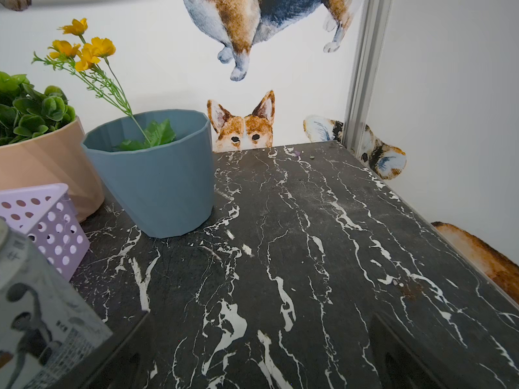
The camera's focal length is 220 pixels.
What is the distance between the camera and the slim silver can near (30, 327) in centimeters?
8.9
Is the slim silver can near (30, 327) left or right of the gripper, and by how much in centimeters? Count right as positive.
-9.5
